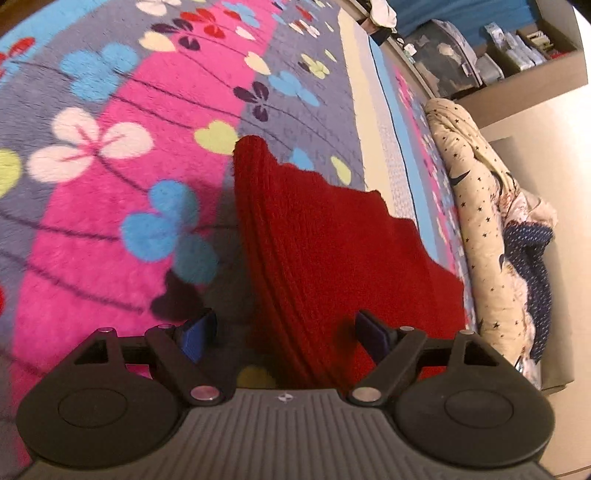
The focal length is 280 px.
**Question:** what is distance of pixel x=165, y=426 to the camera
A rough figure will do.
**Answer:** 46mm

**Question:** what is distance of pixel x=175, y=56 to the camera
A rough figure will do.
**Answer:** 198mm

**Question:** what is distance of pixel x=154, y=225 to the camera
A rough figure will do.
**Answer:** 154mm

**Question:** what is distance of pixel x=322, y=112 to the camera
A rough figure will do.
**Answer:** 357mm

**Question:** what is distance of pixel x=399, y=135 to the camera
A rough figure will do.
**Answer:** 630mm

